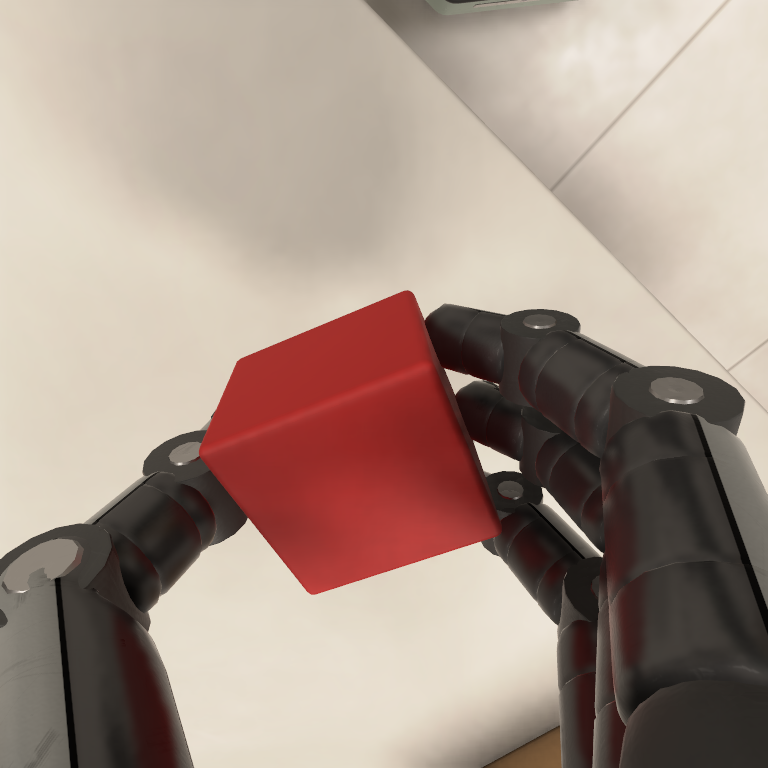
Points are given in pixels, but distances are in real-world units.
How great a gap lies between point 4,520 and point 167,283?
17.7 cm

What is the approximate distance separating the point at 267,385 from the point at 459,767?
1.453ft

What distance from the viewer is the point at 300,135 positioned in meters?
0.180

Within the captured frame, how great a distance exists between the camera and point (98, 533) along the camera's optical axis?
0.090m

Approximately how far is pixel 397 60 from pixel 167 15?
77 millimetres

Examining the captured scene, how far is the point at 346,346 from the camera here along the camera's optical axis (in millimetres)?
108

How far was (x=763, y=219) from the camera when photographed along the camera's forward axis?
954mm

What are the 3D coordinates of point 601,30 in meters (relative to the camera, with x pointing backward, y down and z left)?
(-0.806, -0.576, -0.355)

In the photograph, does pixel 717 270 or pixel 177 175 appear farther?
pixel 717 270

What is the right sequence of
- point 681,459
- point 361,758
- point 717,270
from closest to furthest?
point 681,459, point 361,758, point 717,270

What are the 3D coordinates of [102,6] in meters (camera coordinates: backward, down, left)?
(-0.161, -0.123, 0.092)

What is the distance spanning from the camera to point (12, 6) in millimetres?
161

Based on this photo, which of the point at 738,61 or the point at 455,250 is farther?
the point at 738,61

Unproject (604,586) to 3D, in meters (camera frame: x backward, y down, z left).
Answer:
(-0.079, 0.032, -0.035)

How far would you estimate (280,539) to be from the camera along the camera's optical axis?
109 millimetres

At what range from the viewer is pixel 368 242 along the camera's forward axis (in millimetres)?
199

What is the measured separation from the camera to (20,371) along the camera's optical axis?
22.6 centimetres

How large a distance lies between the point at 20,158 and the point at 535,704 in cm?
44.0

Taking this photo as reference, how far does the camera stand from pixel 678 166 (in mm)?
906

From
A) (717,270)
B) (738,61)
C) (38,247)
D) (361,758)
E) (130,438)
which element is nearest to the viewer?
(38,247)

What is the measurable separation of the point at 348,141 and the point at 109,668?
17.3 centimetres

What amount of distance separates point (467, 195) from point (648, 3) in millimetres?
892

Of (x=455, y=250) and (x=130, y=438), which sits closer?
(x=455, y=250)
